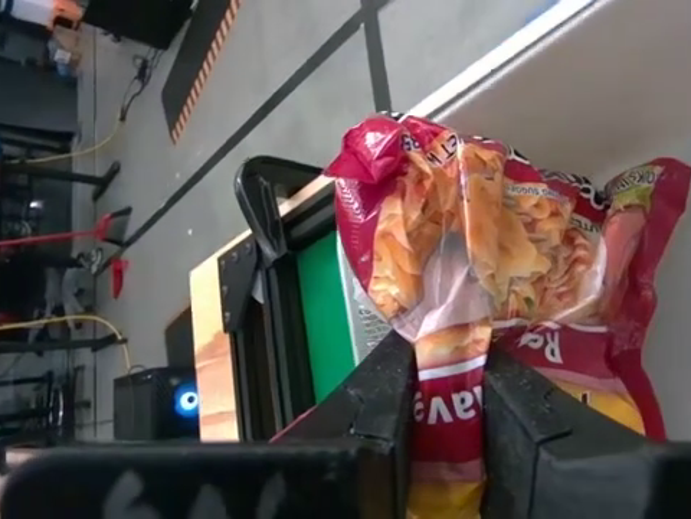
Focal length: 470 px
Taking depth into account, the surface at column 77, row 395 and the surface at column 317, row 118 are 3.52 m apart.
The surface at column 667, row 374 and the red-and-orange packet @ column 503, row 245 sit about 0.11 m from each other.
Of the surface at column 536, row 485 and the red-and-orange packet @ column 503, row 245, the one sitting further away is the red-and-orange packet @ column 503, row 245.
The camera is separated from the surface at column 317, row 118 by 1.72 m.
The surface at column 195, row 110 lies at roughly 2.60 m from the camera.
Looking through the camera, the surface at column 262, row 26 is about 2.07 m away.
